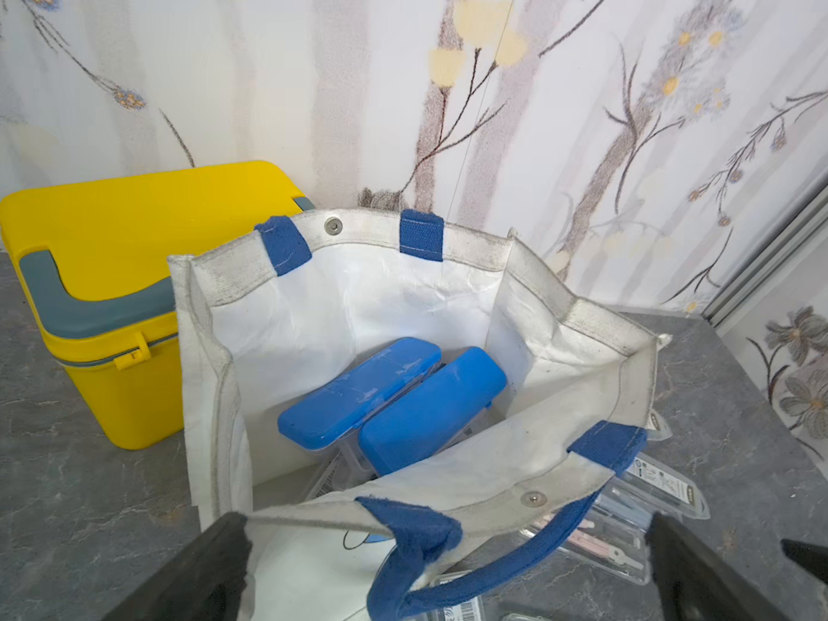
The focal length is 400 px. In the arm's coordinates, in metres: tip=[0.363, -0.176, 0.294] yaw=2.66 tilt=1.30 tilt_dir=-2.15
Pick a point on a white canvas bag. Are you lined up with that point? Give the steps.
White canvas bag: pixel (355, 300)
Where the gripper would land, going straight down: below the image
Offset right in the image ≈ -0.034 m
Offset up in the image ≈ 0.215 m
Image right, in the arm's axes = (cos(yaw), sin(yaw)) = (cos(2.66), sin(2.66)) = (-0.886, 0.463)
Image up, in the arm's axes = (-sin(yaw), cos(yaw)) = (-0.463, -0.886)
Move = offset right · image right + offset up · image up = -0.034 · (-0.886, 0.463) + 0.215 · (-0.463, -0.886) = (-0.069, -0.206) m
Goal = tip + move = (0.363, -0.176) + (-0.069, -0.206) = (0.294, -0.382) m
Distance to move = √((-0.069)² + (-0.206)²) = 0.217 m
Lined up (within 0.02 m)? 0.217 ≥ 0.02, so no
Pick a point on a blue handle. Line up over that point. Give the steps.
Blue handle: pixel (410, 546)
Where the gripper would land, going straight down: below the image
Offset right in the image ≈ 0.006 m
Offset up in the image ≈ 0.017 m
Image right, in the arm's axes = (cos(yaw), sin(yaw)) = (cos(2.66), sin(2.66)) = (-0.886, 0.463)
Image up, in the arm's axes = (-sin(yaw), cos(yaw)) = (-0.463, -0.886)
Move = offset right · image right + offset up · image up = 0.006 · (-0.886, 0.463) + 0.017 · (-0.463, -0.886) = (-0.013, -0.012) m
Goal = tip + move = (0.363, -0.176) + (-0.013, -0.012) = (0.350, -0.188) m
Distance to move = √((-0.013)² + (-0.012)²) = 0.018 m
Lined up before the move (within 0.02 m)? 0.018 < 0.02, so yes
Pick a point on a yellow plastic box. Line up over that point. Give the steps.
Yellow plastic box: pixel (116, 263)
Where the gripper would land, going straight down: below the image
Offset right in the image ≈ -0.192 m
Offset up in the image ≈ 0.180 m
Image right, in the arm's axes = (cos(yaw), sin(yaw)) = (cos(2.66), sin(2.66)) = (-0.886, 0.463)
Image up, in the arm's axes = (-sin(yaw), cos(yaw)) = (-0.463, -0.886)
Move = offset right · image right + offset up · image up = -0.192 · (-0.886, 0.463) + 0.180 · (-0.463, -0.886) = (0.087, -0.248) m
Goal = tip + move = (0.363, -0.176) + (0.087, -0.248) = (0.450, -0.424) m
Distance to move = √(0.087² + (-0.248)²) = 0.263 m
Lined up before the move (within 0.02 m)? 0.263 ≥ 0.02, so no
